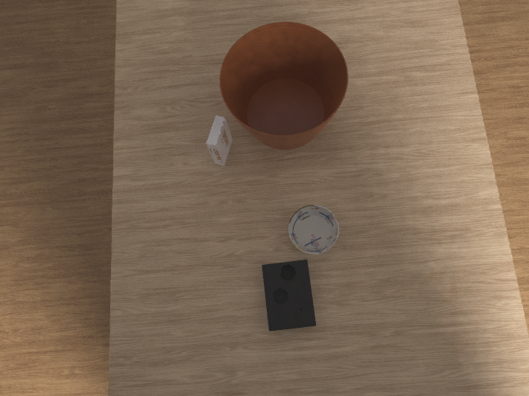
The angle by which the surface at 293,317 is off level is 0 degrees.
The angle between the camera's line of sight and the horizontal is 73 degrees.
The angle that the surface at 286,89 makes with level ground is 0 degrees.
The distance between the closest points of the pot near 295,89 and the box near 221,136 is 15mm.
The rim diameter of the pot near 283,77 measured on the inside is 229mm.
